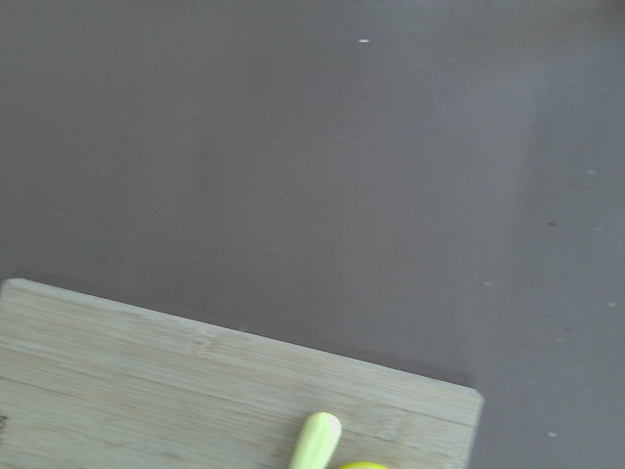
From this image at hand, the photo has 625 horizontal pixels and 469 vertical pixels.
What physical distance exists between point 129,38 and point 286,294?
0.21 metres

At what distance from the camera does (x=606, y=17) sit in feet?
1.02

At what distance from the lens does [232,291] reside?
0.32 metres

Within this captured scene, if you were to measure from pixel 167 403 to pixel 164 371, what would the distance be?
0.02 meters

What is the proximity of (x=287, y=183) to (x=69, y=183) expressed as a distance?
15.6cm

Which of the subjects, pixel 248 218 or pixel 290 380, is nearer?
pixel 290 380

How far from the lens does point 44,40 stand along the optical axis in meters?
0.33

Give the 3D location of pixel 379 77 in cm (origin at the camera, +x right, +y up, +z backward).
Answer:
(4.6, 10.9, -31.6)

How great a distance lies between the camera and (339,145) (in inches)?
12.42

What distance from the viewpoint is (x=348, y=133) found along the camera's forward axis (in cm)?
31.6

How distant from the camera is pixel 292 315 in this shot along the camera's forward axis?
314 millimetres

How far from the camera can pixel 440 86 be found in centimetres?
31.4

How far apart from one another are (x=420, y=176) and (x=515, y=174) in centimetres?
6.5

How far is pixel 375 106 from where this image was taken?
1.034ft

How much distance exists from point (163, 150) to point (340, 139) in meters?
0.12

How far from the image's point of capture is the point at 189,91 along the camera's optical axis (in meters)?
0.32

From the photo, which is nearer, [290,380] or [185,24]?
[290,380]

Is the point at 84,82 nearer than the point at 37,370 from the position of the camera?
No

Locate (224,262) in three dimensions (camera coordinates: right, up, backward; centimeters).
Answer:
(-6.3, -2.1, -31.7)

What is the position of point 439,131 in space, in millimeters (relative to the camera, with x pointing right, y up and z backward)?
(87, 70, -313)

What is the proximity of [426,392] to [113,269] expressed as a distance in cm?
23.0
